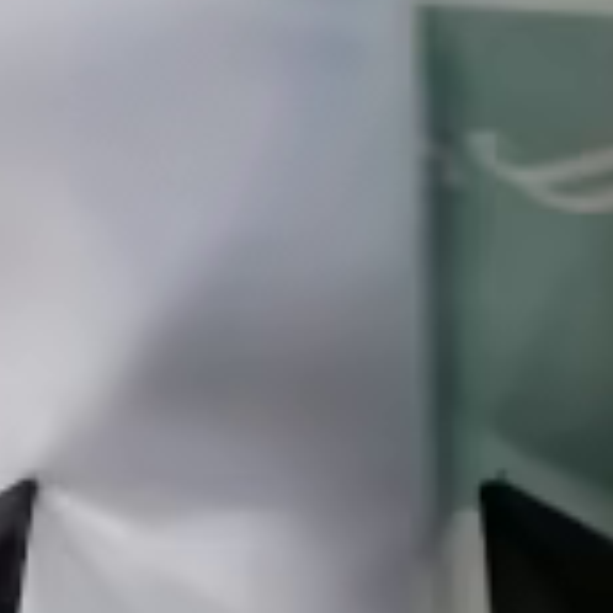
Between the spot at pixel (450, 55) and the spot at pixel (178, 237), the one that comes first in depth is the spot at pixel (450, 55).
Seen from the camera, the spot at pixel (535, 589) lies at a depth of 6.7in.
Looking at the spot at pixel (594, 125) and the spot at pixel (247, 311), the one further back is the spot at pixel (247, 311).
